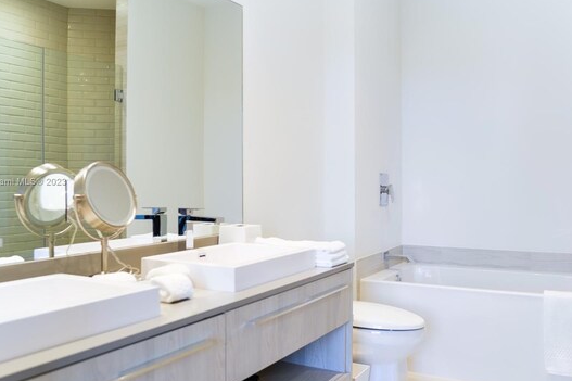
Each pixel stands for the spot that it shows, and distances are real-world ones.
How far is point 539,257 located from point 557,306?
83 cm

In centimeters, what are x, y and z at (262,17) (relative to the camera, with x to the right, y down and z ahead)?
(-12, -88, 278)

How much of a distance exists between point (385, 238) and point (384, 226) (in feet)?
0.29

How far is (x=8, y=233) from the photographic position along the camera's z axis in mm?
1519

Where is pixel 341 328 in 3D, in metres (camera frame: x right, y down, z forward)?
(0.22, 0.54, 2.14)

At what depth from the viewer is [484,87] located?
3889mm

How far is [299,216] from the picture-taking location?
3.14 m

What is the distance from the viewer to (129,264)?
6.10ft

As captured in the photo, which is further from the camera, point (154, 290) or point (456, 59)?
point (456, 59)

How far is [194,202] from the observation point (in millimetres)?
2304

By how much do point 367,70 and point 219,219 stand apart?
183cm

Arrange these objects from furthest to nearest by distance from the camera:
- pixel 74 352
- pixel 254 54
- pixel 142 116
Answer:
pixel 254 54 → pixel 142 116 → pixel 74 352

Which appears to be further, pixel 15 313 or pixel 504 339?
pixel 504 339

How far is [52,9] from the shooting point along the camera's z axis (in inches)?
64.4

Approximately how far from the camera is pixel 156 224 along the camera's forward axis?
2.04 meters

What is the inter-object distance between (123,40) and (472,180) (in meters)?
2.81

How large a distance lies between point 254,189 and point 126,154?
36.3 inches

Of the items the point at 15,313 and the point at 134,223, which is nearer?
the point at 15,313

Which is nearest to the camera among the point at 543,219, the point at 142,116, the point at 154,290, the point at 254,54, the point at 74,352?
the point at 74,352

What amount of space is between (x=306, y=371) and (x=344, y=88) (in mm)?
1835

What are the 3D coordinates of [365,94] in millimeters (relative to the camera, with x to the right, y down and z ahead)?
(506, -611, 3495)

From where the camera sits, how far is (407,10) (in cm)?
414

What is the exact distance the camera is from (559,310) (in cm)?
294
